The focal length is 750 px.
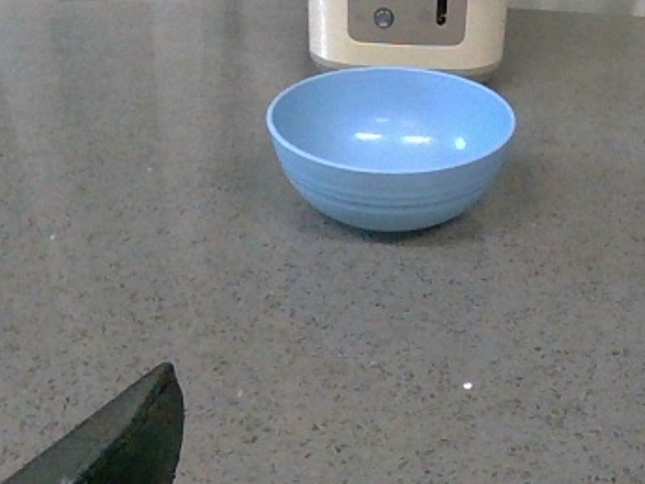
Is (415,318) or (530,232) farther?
(530,232)

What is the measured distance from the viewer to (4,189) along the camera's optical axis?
18.02 inches

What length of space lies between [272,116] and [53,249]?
13.1 centimetres

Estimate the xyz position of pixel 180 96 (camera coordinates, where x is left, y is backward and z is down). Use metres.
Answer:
(0.105, -0.575, -0.109)

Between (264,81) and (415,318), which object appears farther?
(264,81)

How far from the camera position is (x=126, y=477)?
0.086 meters

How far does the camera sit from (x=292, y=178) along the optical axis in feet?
1.280

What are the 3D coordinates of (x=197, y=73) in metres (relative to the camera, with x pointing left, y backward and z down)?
(0.099, -0.617, -0.136)

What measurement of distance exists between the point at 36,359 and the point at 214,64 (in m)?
0.363

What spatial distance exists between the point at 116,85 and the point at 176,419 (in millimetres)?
531

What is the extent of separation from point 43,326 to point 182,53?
1.202 feet

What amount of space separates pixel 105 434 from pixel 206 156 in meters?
0.412

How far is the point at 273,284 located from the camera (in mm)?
370

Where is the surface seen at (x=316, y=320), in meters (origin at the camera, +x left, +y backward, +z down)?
(0.002, -0.346, 0.036)

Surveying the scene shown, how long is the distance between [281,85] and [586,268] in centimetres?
30.7

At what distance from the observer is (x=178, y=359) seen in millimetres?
328

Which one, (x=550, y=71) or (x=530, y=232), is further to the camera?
(x=550, y=71)

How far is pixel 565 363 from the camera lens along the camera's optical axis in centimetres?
31.5

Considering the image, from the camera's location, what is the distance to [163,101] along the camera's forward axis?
1.864 feet

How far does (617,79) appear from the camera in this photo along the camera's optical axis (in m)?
0.602

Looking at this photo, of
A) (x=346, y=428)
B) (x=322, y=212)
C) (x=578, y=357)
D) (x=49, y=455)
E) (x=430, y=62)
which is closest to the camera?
(x=49, y=455)

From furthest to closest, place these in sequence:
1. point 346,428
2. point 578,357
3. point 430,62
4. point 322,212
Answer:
1. point 430,62
2. point 322,212
3. point 578,357
4. point 346,428

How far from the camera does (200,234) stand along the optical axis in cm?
41.1
